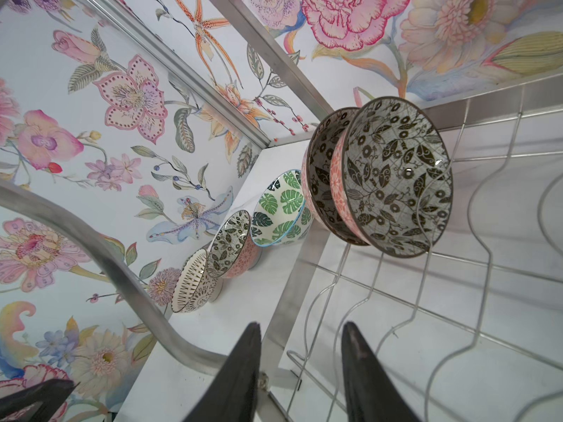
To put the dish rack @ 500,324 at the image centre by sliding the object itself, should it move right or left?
Left
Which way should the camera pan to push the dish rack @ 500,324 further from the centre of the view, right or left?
Left
